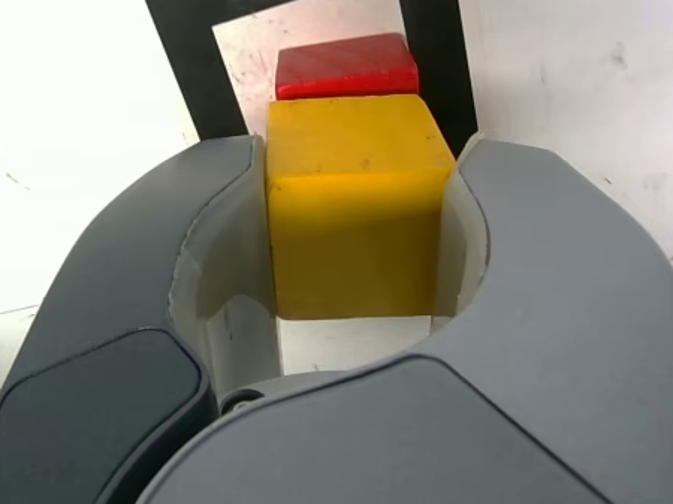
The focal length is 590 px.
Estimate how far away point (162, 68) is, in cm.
20.3
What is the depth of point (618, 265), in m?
0.07
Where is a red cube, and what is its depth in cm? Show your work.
Location: (347, 66)
Endpoints: (277, 69), (415, 62)
Size in the image = √((415 − 277)² + (69 − 62)²) = 138 px
Real size ≈ 3.9 cm
Depth = focal length × real size ÷ size in the image = 590 × 3.9 ÷ 138 = 16.7 cm
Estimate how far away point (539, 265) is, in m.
0.08
